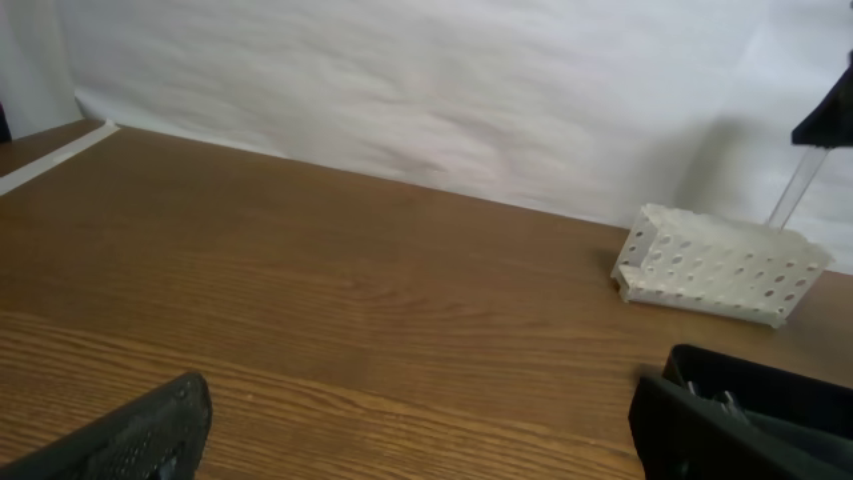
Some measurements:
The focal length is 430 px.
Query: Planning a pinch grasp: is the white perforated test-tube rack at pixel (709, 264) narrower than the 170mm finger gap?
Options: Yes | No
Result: Yes
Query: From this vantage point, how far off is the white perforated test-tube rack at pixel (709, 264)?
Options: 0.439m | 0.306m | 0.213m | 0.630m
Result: 0.439m
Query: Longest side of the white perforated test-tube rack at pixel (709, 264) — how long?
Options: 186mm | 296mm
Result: 186mm
